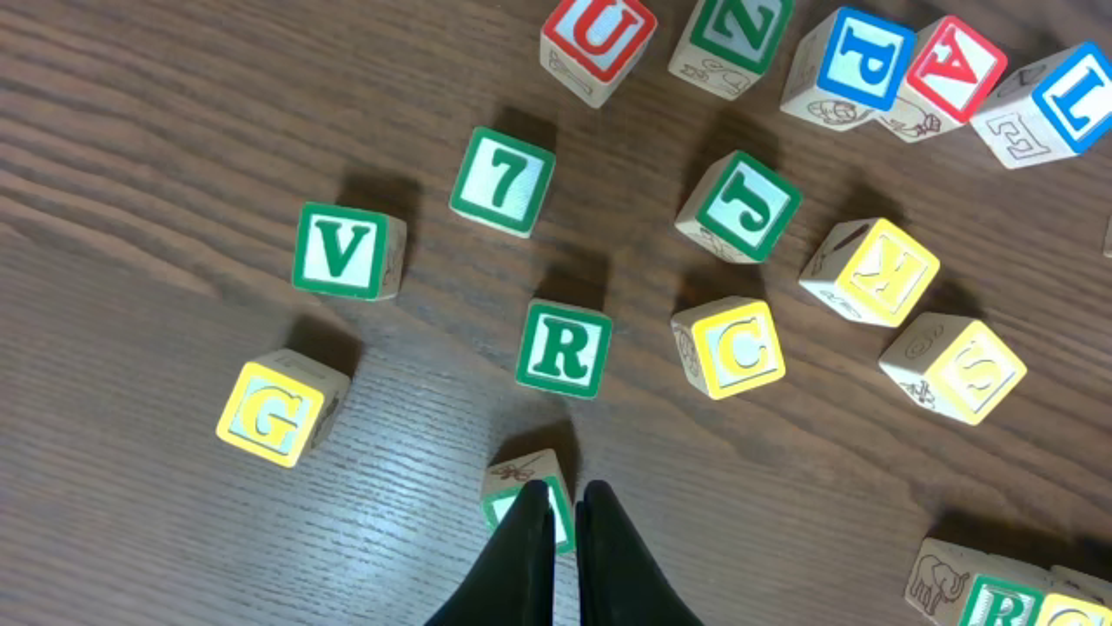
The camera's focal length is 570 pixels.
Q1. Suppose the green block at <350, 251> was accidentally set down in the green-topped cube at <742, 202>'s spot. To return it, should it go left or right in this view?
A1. Left

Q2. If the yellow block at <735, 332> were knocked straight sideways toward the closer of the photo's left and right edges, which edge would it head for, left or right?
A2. Right

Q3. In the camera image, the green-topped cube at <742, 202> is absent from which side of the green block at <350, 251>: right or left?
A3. Left

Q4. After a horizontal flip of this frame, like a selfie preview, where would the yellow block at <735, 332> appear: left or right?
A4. Left

